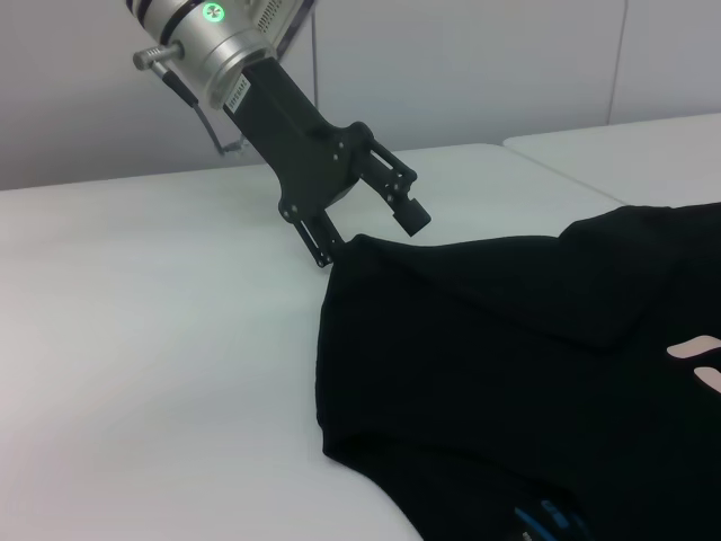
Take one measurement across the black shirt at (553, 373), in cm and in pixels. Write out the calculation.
Actual size ≈ 20.0 cm
Edges: (318, 373), (693, 373)
Apparent size = 693 − 318 = 375 px
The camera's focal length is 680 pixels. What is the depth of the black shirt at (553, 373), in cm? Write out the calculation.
Distance = focal length × actual size / apparent size = 680 × 20.0 / 375 = 36.3 cm
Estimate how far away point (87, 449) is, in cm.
31.8
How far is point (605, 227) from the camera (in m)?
0.539
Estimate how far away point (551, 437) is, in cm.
31.9
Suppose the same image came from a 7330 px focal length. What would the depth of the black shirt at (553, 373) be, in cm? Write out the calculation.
Distance = focal length × actual size / apparent size = 7330 × 20.0 / 375 = 390.9 cm
